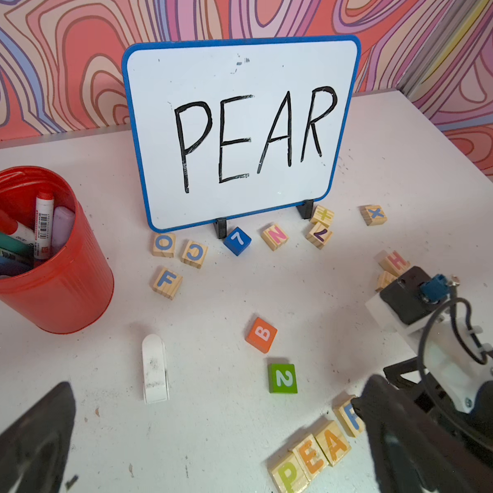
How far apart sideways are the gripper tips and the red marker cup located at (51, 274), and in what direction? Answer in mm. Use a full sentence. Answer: With respect to the gripper tips, the lateral displacement of the red marker cup is 125 millimetres left.
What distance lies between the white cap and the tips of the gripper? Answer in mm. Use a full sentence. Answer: Measured from the fingertips, the white cap is 217 millimetres away.
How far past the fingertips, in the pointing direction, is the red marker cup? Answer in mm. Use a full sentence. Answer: Only counting the approach direction, the red marker cup is forward of the fingertip plane by 124 millimetres.
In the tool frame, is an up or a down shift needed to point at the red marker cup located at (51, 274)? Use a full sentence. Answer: To aim directly at the red marker cup located at (51, 274), the end effector must shift, in its own frame, down.
